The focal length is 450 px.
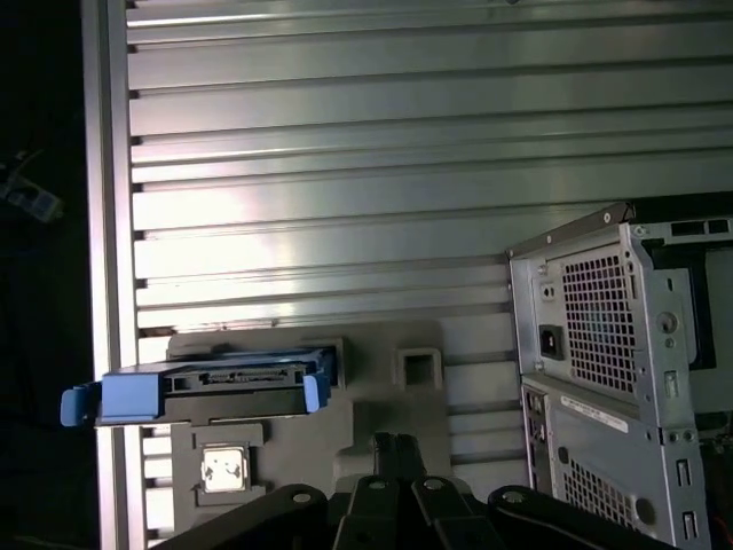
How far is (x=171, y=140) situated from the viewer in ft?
1.225

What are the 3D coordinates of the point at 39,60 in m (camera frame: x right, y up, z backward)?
(-0.876, 0.592, -1.200)

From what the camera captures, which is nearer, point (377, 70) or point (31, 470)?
point (377, 70)

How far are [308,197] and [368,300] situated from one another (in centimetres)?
9.8

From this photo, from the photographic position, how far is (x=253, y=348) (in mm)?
357

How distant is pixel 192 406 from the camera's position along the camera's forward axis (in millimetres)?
209

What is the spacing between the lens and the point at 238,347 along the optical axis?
357 mm

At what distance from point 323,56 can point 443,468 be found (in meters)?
0.352

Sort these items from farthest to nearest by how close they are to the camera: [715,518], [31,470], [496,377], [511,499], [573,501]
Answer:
1. [31,470]
2. [496,377]
3. [573,501]
4. [715,518]
5. [511,499]

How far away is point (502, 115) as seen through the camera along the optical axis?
1.248 ft

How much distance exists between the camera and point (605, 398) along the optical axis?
25.4 centimetres

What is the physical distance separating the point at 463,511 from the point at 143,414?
16.2 centimetres

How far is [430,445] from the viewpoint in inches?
14.11

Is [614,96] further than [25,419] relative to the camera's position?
No

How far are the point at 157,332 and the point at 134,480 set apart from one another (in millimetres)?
118

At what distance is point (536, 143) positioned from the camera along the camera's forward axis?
0.380 m

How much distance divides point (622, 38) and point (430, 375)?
0.333m

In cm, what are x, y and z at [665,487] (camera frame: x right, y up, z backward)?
(12.9, -8.9, -19.3)

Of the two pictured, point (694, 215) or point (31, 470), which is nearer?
point (694, 215)

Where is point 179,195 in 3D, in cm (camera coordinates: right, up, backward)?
(-15.4, 7.0, -37.1)

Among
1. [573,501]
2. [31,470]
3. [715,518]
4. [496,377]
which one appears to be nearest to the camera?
[715,518]

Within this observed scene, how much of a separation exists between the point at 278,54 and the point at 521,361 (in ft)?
1.058

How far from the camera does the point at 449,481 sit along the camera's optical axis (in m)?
0.114
